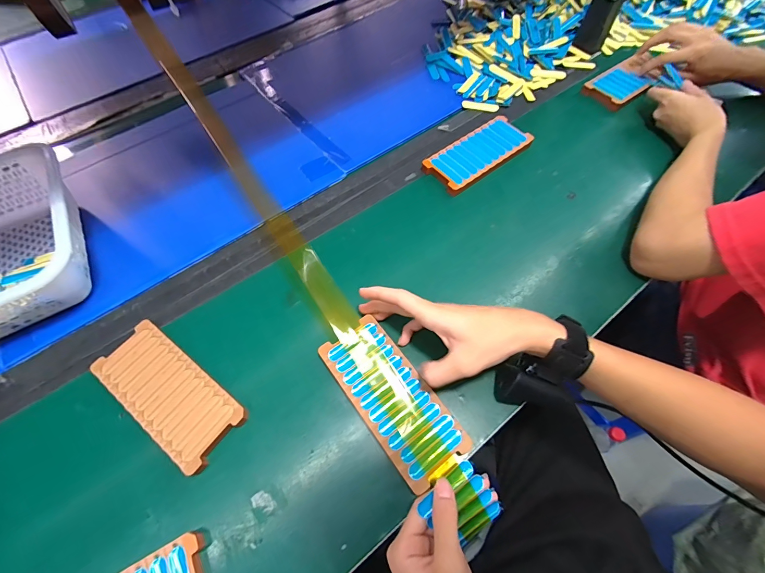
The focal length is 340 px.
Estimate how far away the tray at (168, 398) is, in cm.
37.2
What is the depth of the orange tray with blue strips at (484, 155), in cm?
53.8
